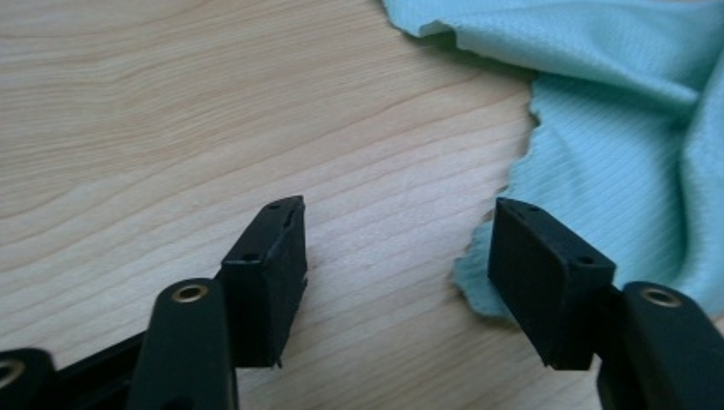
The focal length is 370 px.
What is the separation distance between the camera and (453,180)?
0.127m

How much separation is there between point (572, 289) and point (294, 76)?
126mm

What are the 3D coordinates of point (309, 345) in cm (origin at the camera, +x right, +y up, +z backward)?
(-1.4, -3.7, -9.8)

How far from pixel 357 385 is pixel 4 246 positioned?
4.32 inches

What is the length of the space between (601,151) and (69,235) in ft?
0.585

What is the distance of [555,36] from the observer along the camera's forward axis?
0.460 feet

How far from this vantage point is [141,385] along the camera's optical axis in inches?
1.88

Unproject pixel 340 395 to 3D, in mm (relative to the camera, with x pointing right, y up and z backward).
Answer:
(-5, -47, -92)

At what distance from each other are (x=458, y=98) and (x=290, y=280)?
10.4cm

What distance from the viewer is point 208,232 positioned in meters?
0.113

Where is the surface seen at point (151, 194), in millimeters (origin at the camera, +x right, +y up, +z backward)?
(-68, 3, -119)

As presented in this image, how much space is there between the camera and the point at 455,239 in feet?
0.380

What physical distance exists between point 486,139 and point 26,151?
16.1 centimetres

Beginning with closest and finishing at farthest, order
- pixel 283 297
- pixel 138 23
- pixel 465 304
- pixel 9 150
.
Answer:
pixel 283 297
pixel 465 304
pixel 9 150
pixel 138 23

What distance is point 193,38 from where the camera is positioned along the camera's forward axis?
16.0 cm

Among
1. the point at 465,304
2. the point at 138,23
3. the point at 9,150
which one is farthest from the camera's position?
the point at 138,23

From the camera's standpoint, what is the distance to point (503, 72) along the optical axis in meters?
0.157

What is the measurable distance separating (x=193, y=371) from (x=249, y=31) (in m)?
0.154

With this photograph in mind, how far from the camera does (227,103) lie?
0.463 feet

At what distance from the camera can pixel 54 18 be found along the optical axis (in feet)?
0.534

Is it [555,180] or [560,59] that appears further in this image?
[560,59]

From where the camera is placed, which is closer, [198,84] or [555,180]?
[555,180]
